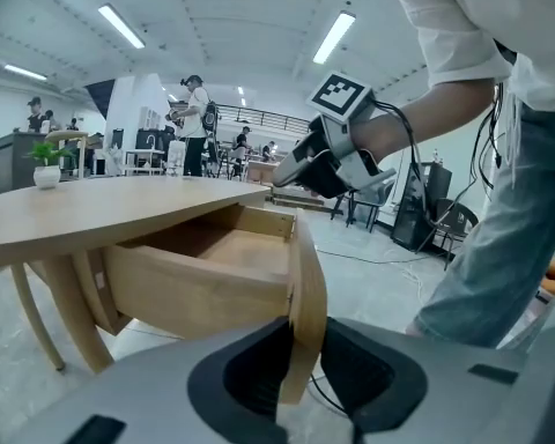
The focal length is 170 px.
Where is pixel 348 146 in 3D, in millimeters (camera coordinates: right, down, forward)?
(89, -99, 204)

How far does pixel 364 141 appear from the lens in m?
0.211

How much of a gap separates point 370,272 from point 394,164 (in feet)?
9.087

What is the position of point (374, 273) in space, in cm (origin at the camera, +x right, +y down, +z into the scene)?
(67.9, 36.6, 108.8)

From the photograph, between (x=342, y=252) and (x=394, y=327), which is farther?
(x=342, y=252)

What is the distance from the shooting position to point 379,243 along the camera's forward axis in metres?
1.843

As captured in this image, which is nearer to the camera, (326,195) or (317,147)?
(317,147)

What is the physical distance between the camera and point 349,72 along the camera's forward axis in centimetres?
271.1

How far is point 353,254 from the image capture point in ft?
4.562

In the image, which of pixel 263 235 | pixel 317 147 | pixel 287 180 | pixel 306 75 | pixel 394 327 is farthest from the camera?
pixel 306 75

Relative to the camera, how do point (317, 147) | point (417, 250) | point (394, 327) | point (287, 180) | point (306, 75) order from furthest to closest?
point (306, 75) → point (417, 250) → point (394, 327) → point (287, 180) → point (317, 147)

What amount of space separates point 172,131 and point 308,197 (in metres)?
3.636

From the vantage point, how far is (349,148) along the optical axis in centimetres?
20.6

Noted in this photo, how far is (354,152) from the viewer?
211 mm

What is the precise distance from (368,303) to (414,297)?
1.260 ft

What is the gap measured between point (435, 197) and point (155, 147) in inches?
204.07

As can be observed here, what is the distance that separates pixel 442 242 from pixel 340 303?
2228 mm

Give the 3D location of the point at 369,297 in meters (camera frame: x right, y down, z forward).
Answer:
(0.488, 0.411, 0.808)

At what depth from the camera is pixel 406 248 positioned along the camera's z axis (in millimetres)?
1836

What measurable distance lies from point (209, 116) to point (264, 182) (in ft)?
5.610

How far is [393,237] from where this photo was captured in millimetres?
2080

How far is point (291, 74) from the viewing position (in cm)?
316.6

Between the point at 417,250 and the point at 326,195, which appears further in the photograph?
the point at 417,250
